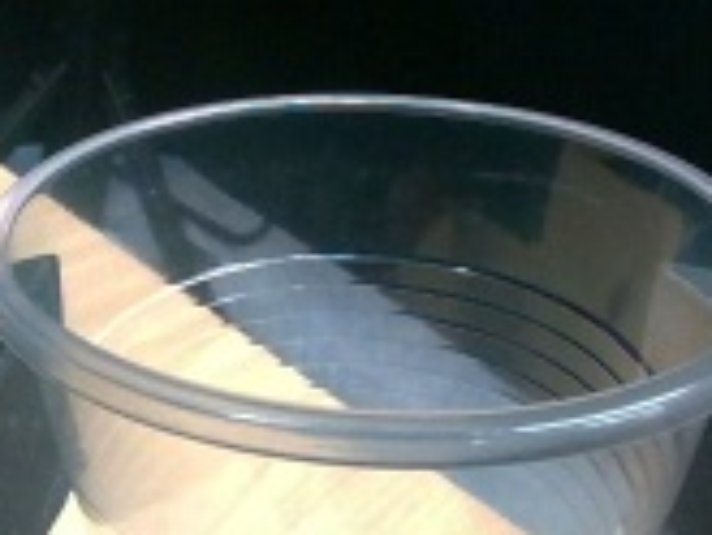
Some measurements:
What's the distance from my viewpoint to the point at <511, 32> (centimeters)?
111.6cm from the camera.
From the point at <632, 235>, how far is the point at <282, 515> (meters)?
Approximately 0.053m.
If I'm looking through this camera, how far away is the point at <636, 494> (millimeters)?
Looks like 73mm.
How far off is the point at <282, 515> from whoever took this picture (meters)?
Close to 0.067m.
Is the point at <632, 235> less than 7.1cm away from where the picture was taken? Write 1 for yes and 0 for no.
0
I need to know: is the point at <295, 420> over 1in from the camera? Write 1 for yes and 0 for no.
1
